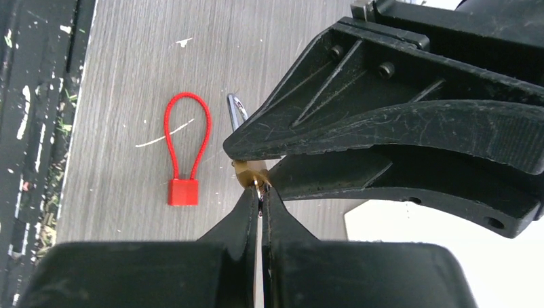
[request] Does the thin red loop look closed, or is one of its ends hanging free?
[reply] It looks closed, with both ends going into the small red block.
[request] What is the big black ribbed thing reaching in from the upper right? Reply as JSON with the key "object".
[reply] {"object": "gripper jaws"}
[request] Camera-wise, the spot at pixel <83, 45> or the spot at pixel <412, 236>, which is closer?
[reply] The spot at pixel <83, 45>
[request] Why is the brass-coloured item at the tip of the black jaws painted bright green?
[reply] It isn't green; it's gold-coloured metal.
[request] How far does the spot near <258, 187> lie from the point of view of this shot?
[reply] 14.2 cm
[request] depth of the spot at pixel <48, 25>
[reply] 28.0 cm
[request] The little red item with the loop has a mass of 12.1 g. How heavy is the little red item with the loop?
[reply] 12.1 g
